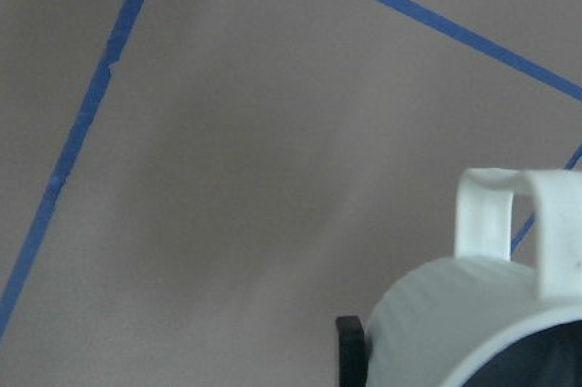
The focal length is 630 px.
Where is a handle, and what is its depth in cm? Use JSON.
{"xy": [577, 208], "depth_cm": 14.4}
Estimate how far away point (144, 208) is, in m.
0.411
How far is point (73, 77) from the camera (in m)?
0.351
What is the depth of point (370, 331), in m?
0.208
